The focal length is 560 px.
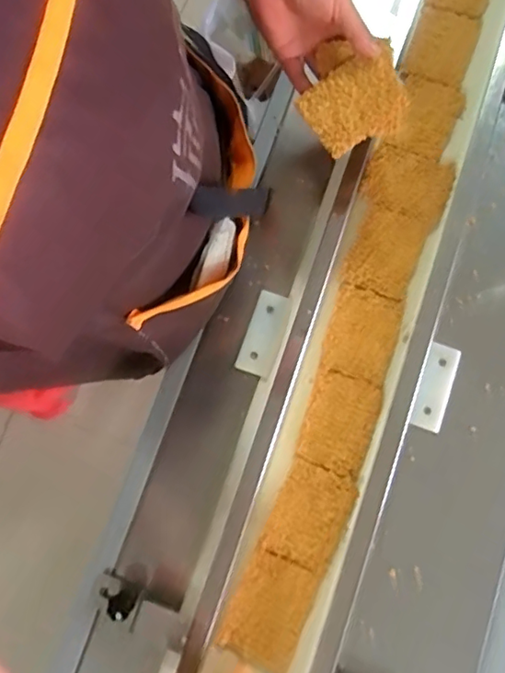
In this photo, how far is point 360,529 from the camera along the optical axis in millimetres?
560

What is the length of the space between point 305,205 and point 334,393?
9.76 inches

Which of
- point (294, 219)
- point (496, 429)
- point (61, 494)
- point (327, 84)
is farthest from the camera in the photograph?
point (61, 494)

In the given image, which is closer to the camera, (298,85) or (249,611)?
(298,85)

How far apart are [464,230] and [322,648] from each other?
1.381 ft

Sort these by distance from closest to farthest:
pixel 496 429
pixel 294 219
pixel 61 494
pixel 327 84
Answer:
pixel 327 84 < pixel 496 429 < pixel 294 219 < pixel 61 494

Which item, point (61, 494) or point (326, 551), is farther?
point (61, 494)

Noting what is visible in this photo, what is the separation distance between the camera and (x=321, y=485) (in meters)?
0.55

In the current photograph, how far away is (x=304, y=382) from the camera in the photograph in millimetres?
569

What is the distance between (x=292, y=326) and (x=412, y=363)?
0.13 metres

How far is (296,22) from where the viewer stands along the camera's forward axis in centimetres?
46.1

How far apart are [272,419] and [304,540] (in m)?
0.11

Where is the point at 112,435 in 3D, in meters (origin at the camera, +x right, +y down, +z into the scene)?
(-0.305, 0.212, 1.353)

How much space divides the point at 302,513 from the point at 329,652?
0.12m

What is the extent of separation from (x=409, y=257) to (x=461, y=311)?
0.07 meters

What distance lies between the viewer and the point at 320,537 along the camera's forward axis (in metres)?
0.55

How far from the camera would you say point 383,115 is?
0.47m

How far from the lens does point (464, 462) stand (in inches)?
21.33

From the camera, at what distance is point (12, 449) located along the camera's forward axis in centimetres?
129.4

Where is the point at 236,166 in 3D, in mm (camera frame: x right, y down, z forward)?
(-12, -161, 514)

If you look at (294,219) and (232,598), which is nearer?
(232,598)

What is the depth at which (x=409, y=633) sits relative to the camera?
0.53 metres

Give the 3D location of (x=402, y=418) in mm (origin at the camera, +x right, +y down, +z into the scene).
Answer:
(152, 78, 560)
